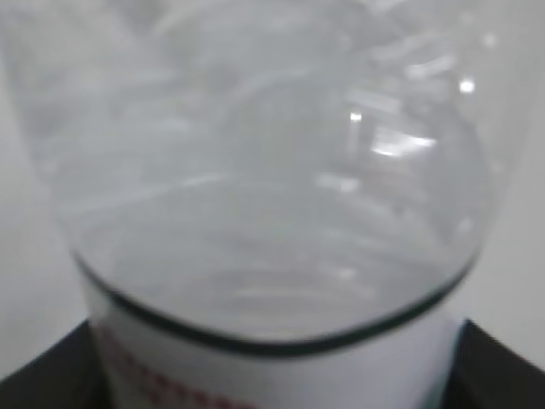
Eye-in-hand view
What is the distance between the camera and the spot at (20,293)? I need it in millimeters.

249 millimeters.

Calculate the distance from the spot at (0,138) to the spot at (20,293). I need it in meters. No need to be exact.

0.09 meters.

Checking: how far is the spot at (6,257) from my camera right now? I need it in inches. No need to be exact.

10 inches.

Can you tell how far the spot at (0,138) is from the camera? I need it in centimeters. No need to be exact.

28 centimeters.

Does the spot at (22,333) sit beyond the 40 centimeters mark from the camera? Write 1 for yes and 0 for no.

0

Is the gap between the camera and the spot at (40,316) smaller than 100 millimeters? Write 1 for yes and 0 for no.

0

